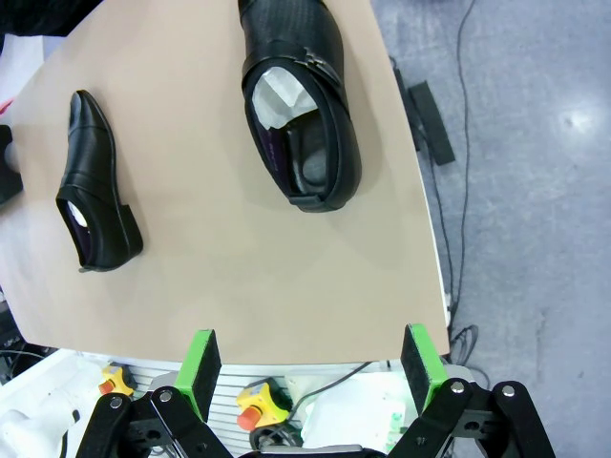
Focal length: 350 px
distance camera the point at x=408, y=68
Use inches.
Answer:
42.3 inches
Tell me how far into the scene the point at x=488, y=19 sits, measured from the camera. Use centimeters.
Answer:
91.6 centimeters
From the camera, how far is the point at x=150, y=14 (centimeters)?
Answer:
36.3 centimeters
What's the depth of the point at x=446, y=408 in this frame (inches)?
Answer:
3.2 inches
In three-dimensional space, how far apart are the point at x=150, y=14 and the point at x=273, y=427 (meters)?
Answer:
0.726 meters
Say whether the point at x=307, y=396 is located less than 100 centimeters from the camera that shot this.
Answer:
yes
